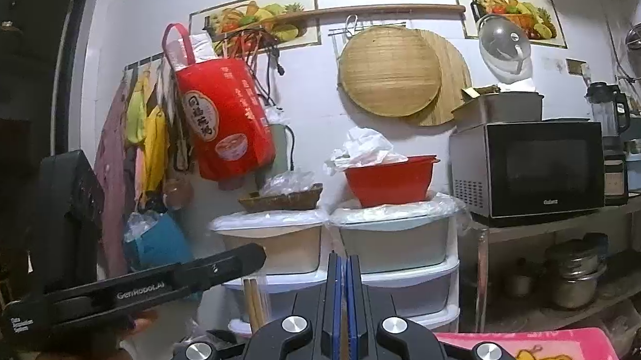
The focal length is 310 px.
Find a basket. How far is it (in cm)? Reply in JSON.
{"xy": [305, 199], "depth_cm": 86.8}
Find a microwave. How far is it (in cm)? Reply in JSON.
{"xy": [512, 170], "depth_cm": 73.6}
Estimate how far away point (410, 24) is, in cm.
108.4
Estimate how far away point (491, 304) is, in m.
0.97
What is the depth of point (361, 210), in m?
0.79
